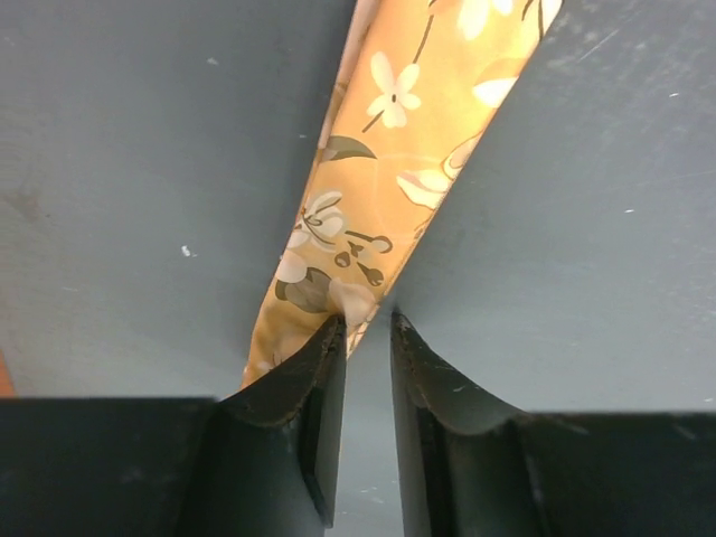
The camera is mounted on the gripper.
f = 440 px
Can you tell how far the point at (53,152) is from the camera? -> approximately 13.0 cm
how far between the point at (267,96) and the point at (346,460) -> approximately 17.0 cm
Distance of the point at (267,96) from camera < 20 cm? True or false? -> true
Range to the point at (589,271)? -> approximately 12.6 cm
